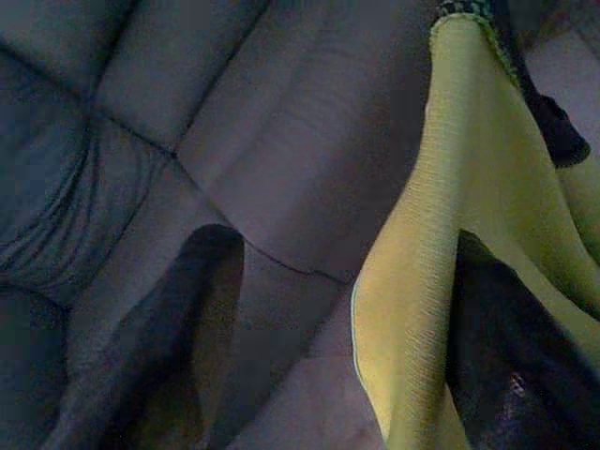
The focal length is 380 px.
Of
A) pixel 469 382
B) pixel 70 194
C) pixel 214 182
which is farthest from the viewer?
pixel 70 194

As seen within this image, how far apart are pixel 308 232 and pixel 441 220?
56.9cm

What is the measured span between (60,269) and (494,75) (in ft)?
3.462

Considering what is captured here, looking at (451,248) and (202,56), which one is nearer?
(451,248)

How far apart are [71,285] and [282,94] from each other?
71.8 cm

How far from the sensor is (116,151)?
3.059 feet

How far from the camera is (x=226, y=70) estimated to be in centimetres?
90.0

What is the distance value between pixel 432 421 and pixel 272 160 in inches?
22.77

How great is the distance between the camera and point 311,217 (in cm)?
63.4

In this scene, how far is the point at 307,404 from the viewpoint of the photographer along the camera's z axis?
0.916 metres

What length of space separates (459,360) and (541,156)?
0.079 m

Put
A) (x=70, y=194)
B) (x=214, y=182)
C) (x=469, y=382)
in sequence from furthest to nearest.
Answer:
(x=70, y=194), (x=214, y=182), (x=469, y=382)

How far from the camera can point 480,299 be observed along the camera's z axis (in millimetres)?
68

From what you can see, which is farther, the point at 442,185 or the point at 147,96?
the point at 147,96

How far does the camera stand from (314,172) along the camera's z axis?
23.76 inches

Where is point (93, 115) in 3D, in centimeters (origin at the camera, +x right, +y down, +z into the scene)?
(-52.5, -26.9, 93.5)

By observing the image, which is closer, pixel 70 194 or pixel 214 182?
pixel 214 182

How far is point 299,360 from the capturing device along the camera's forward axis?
3.174ft

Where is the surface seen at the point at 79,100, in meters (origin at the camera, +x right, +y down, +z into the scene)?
(-0.552, -0.302, 0.920)

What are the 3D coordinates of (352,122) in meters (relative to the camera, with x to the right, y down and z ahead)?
(0.076, -0.158, 0.589)

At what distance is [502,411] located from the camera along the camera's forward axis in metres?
0.062

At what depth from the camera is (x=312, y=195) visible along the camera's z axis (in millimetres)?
615

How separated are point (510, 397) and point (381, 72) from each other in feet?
1.909
